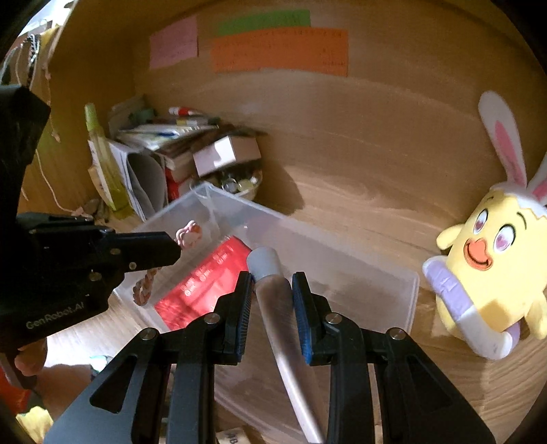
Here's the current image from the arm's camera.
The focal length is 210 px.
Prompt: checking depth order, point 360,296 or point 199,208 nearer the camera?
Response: point 360,296

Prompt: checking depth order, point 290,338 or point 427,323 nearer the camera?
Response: point 290,338

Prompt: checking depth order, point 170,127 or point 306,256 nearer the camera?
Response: point 306,256

